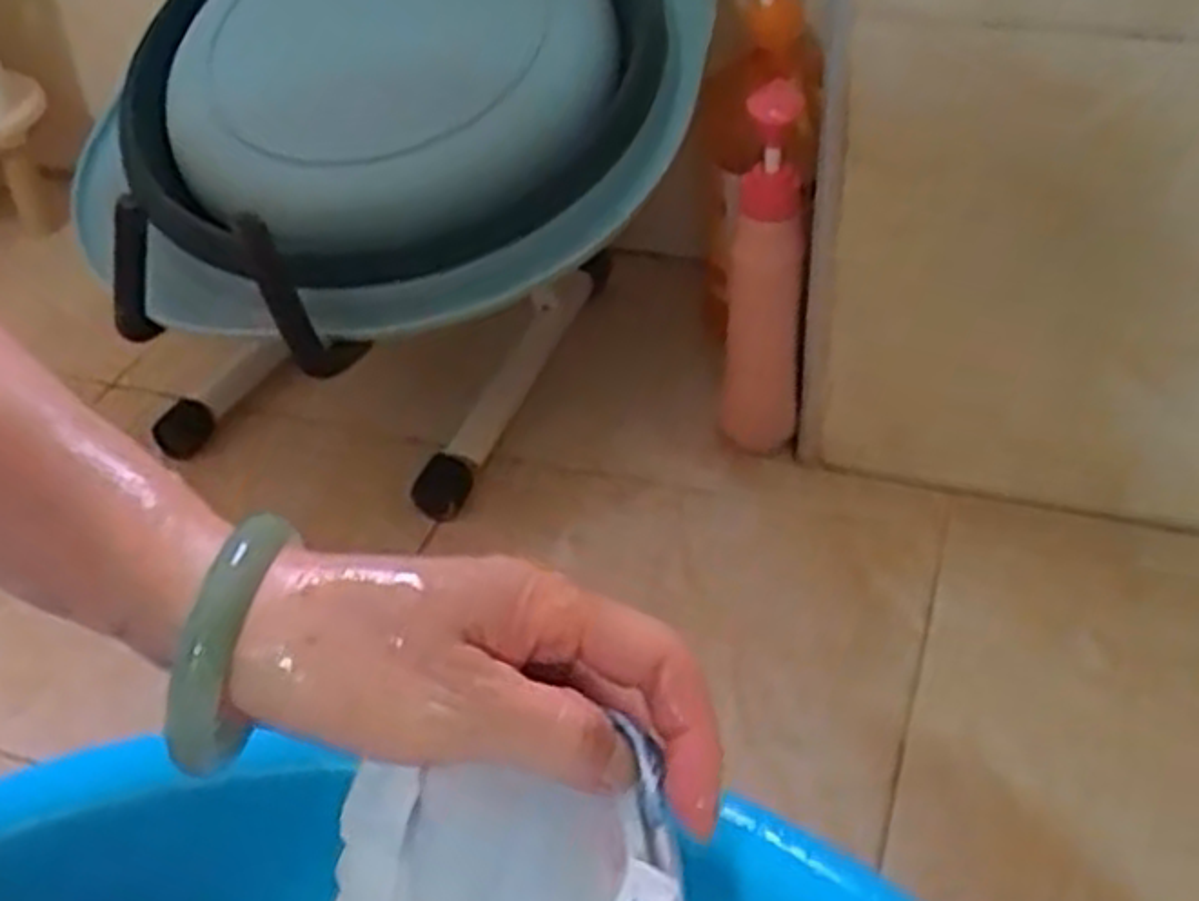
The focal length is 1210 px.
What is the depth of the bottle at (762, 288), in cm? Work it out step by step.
Edge pixels: (776, 80), (755, 452)
True span ≈ 23.1 cm
Span in the image = √((776 − 755)² + (452 − 80)²) = 373 px
Depth = focal length × true span / span in the image = 1210 × 23.1 / 373 = 74.9 cm
